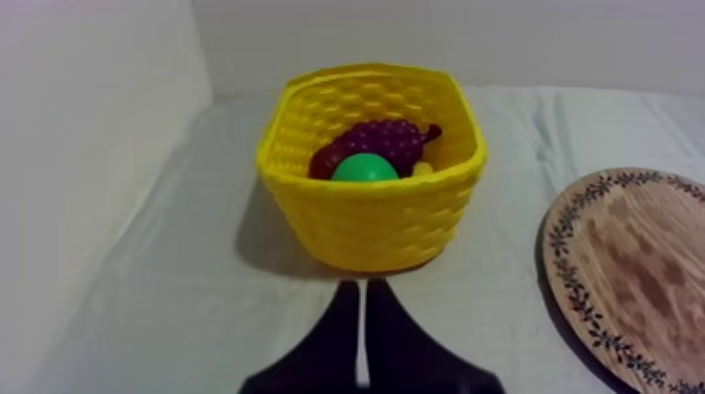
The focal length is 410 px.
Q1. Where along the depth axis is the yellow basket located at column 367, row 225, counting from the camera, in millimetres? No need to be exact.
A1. 321

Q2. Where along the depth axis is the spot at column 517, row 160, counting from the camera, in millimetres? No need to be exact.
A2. 484

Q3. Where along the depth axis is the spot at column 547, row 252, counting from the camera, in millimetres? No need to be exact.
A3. 354

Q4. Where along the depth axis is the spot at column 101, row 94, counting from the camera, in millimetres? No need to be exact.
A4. 426

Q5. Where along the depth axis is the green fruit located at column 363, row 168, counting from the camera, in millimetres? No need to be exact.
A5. 398

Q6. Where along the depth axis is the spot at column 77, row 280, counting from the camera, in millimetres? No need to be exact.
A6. 384

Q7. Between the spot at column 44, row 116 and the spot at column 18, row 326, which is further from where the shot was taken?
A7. spot at column 44, row 116

